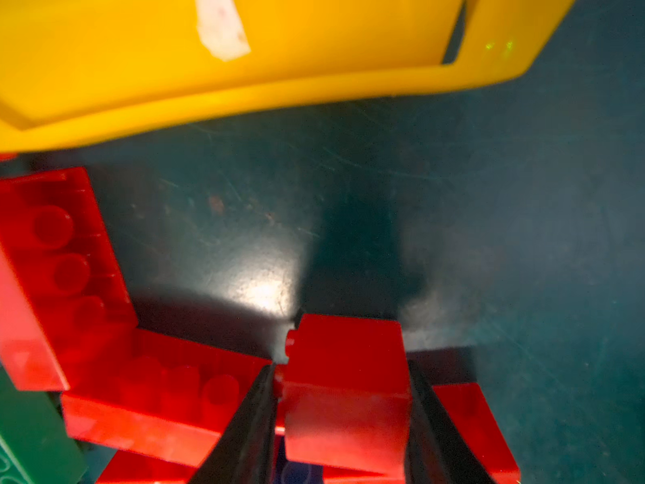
**Question:** what is distance of the spot at pixel (388, 111) to the camera
(in cm) Answer in a sentence.
**Answer:** Measured from the camera, the spot at pixel (388, 111) is 8.3cm away.

**Question:** What is the Euclidean distance between the spot at pixel (465, 421) and the red brick @ (347, 398) (cm)? Answer in a sentence.
**Answer:** The real-world distance between the spot at pixel (465, 421) and the red brick @ (347, 398) is approximately 5.6cm.

**Question:** Give the depth of the red brick @ (347, 398) relative to the camera. (in cm) Answer in a sentence.
**Answer:** Relative to the camera, the red brick @ (347, 398) sits at a depth of 7.7cm.

**Question:** camera distance: the spot at pixel (369, 440) less than the spot at pixel (585, 394)? Return a boolean.
**Answer:** True

**Question:** How far away from the viewer does the spot at pixel (465, 421) sit (cm)? Answer in a sentence.
**Answer:** The spot at pixel (465, 421) has a depth from the camera of 10.2cm.

**Question:** distance camera the spot at pixel (138, 372)
(in cm) Answer in a sentence.
**Answer:** The spot at pixel (138, 372) has a depth from the camera of 10.3cm.

**Question:** Give me the range from the camera to the spot at pixel (321, 324). (in cm) Answer in a sentence.
**Answer:** From the viewpoint of this photo, the spot at pixel (321, 324) is 10.1cm away.

